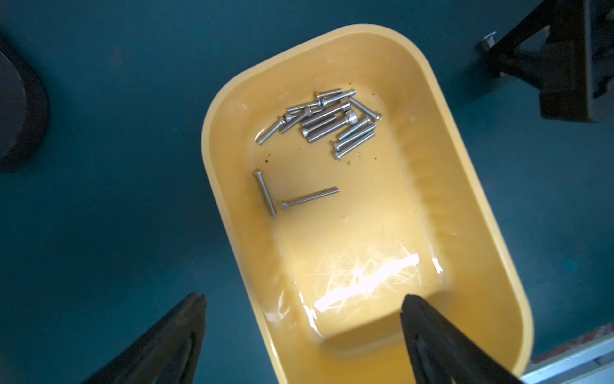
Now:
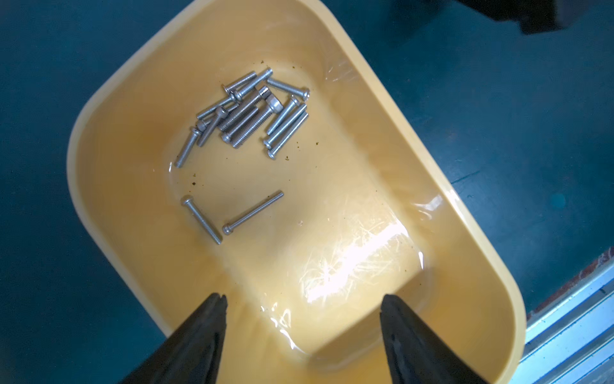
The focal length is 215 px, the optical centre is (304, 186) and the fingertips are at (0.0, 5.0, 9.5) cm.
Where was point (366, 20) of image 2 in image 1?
[439, 75]
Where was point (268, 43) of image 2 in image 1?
[358, 71]
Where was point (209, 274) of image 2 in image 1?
[263, 237]
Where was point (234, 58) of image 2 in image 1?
[329, 75]
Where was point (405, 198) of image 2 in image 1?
[441, 222]
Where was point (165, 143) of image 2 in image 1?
[255, 122]
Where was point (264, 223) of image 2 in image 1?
[315, 210]
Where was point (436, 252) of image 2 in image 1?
[457, 276]
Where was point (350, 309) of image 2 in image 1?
[369, 307]
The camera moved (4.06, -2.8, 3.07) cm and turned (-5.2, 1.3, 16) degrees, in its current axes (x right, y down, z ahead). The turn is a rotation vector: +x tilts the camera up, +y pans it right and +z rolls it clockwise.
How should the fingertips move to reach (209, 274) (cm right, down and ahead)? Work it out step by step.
Match in image 1: (263, 237)
Lens distortion: small
Without the rotation = (263, 237) rotated by (5.2, -1.3, -16) degrees = (272, 227)
Disparity in x = 272 − 209 = 63 px
Pixels from centre = 272 − 304 = -32 px
Depth = (focal length × move right − pixels from centre × move ahead) ÷ disparity = (215 × 4.06 − (-32) × 3.07) ÷ 63 = (872.9 − (-98.24)) ÷ 63 = 971.14 ÷ 63 = 15.4 cm
Right of the camera ≈ -6.8 cm
Down from the camera ≈ 5.9 cm
From the fingertips = (right, down, depth) − fingertips = (-6.8, 5.9, 15.4) − (0.0, 5.0, 9.5) = (-6.8, 0.9, 5.9) cm
If I closed now, would that point be between the fingertips? no
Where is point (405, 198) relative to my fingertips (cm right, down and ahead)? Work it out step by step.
Match in image 1: (441, 222)
Lens distortion: small
Without the rotation = (441, 222) rotated by (5.2, -1.3, -16) degrees = (436, 164)
Disparity in y = 164 − 198 = -34 px
Pixels from centre = 164 − 186 = -22 px
Depth = (focal length × move down − pixels from centre × move ahead) ÷ disparity = (215 × (-2.8) − (-22) × 3.07) ÷ (-34) = (-602 − (-67.54)) ÷ (-34) = -534.46 ÷ (-34) = 15.7 cm
Right of the camera = (x − centre x) × depth ÷ focal length = (405 − 304) × 15.7 ÷ 215 = 7.4 cm
Down from the camera = (y − centre y) × depth ÷ focal length = (198 − 186) × 15.7 ÷ 215 = 0.9 cm
From the fingertips = (right, down, depth) − fingertips = (7.4, 0.9, 15.7) − (0.0, 5.0, 9.5) = (7.4, -4.1, 6.2) cm
If I closed now, would that point be between the fingertips? no
